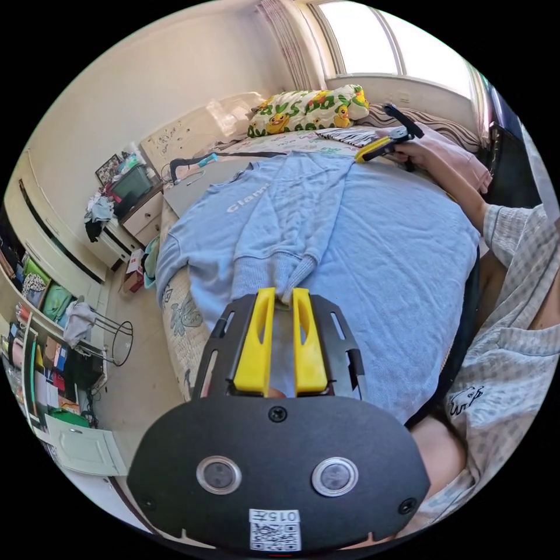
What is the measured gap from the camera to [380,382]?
11.6 centimetres

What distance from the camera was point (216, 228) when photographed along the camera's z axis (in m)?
0.324

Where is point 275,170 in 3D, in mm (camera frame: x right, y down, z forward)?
(-21, -363, 443)

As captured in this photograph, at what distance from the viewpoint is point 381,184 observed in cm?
27.7

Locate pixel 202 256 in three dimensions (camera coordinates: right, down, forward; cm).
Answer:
(-13.6, -4.8, 25.8)

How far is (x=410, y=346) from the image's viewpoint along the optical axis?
124 mm

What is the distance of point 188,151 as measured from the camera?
126.5 centimetres

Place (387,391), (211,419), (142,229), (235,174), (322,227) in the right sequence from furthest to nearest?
(142,229), (235,174), (322,227), (387,391), (211,419)

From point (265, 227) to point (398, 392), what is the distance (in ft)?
0.904

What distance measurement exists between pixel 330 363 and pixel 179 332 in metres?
0.241

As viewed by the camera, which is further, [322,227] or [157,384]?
[157,384]

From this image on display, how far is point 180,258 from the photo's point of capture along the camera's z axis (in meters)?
0.290

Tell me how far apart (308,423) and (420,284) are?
0.197 m

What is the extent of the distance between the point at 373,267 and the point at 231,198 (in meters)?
0.392

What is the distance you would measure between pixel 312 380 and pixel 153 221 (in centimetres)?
181.4

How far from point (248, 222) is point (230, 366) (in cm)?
25.4

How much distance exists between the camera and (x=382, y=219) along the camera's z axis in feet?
0.728

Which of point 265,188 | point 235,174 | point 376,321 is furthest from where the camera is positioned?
point 235,174

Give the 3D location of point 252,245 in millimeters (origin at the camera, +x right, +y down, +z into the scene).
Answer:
(-41, -57, 227)

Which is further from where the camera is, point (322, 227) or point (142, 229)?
point (142, 229)

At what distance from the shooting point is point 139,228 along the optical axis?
1.157m

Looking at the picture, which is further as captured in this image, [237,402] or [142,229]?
[142,229]

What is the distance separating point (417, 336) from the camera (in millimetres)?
126
